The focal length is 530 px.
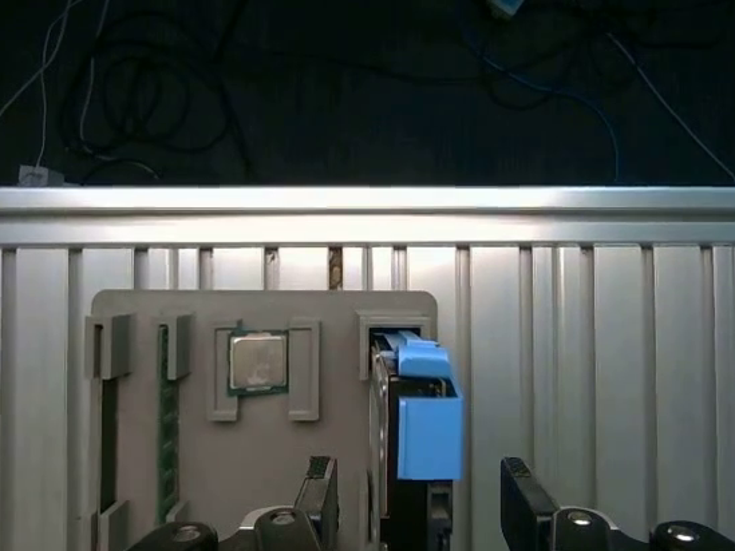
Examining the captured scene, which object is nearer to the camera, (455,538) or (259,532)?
(259,532)

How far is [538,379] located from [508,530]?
8.12 inches

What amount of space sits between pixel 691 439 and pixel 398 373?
26.1 cm

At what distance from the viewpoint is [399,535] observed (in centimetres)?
17.2

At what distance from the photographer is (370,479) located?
315 millimetres

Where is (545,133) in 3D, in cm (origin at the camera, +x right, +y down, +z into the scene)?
(40.2, -32.2, 117.1)

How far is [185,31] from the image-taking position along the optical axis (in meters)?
1.177

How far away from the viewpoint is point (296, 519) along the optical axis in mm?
106

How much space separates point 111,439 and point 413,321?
0.623 feet

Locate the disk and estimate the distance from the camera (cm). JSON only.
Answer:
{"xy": [418, 405], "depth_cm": 16.8}

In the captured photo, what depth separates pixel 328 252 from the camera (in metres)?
0.331

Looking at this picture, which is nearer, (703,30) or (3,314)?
(3,314)

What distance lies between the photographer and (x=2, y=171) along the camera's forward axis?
3.858 ft

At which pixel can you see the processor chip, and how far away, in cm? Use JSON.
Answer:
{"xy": [259, 363], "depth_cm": 31.2}

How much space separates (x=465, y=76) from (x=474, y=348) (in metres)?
0.988

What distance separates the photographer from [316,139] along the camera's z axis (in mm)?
1169

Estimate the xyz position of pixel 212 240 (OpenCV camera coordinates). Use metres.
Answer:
(-0.096, -0.022, 0.332)

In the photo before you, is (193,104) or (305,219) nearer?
(305,219)

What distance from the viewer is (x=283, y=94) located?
1.172m
